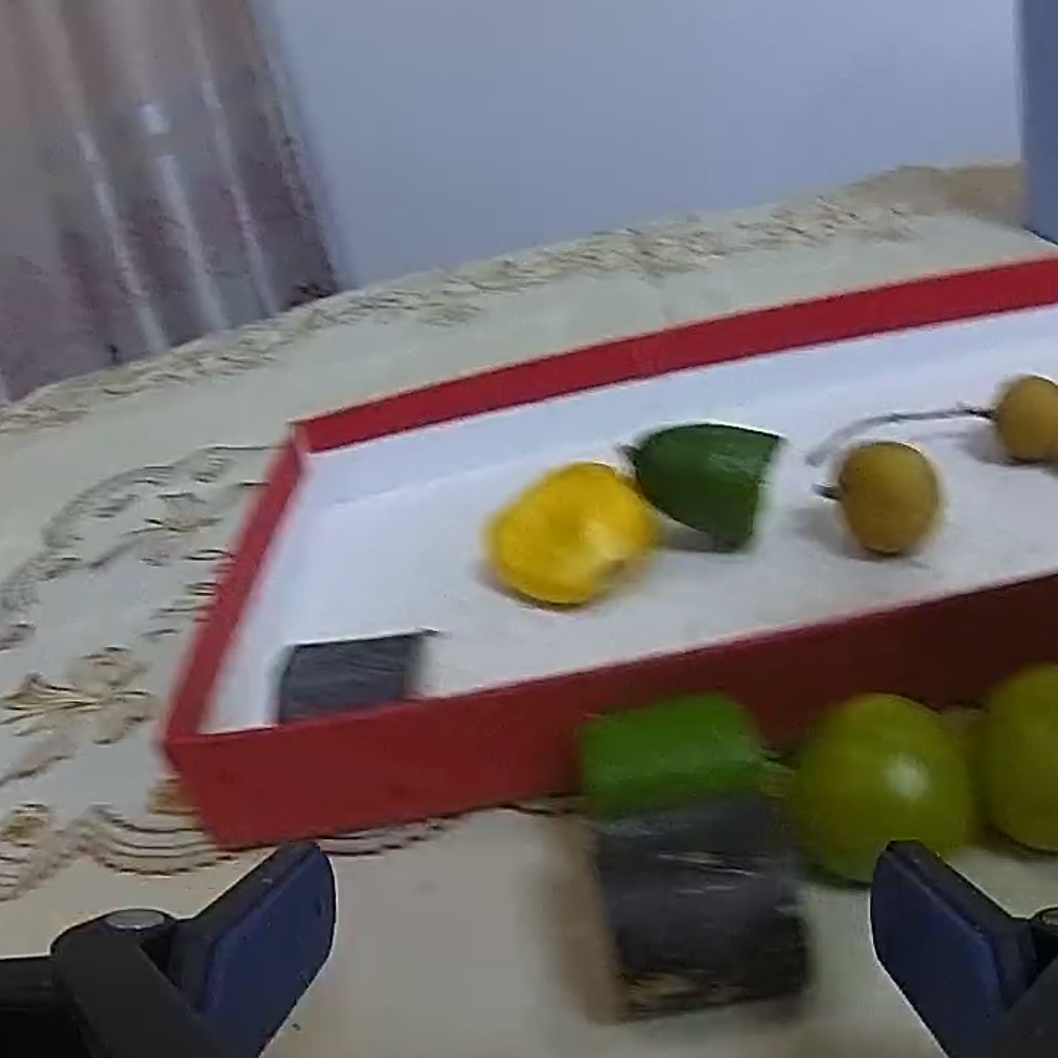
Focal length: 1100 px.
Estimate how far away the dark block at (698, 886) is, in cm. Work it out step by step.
Actual span ≈ 3.4 cm
Opposite edges: (684, 807), (719, 1005)
Span in pixels = √((719 - 684)² + (1005 - 807)²) = 201 px
Distance = focal length × actual span / span in pixels = 1100 × 3.4 / 201 = 18.6 cm
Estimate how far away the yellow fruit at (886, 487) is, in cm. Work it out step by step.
Actual span ≈ 3.1 cm
Opposite edges: (870, 442), (910, 551)
Span in pixels = √((910 - 870)² + (551 - 442)²) = 116 px
Distance = focal length × actual span / span in pixels = 1100 × 3.1 / 116 = 29.4 cm
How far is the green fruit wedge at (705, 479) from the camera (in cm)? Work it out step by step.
Actual span ≈ 3.8 cm
Opposite edges: (629, 455), (762, 497)
Span in pixels = √((762 - 629)² + (497 - 455)²) = 139 px
Distance = focal length × actual span / span in pixels = 1100 × 3.8 / 139 = 30.1 cm
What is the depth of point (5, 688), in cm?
33.5
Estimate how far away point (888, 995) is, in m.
0.178
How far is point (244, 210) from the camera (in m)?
1.315
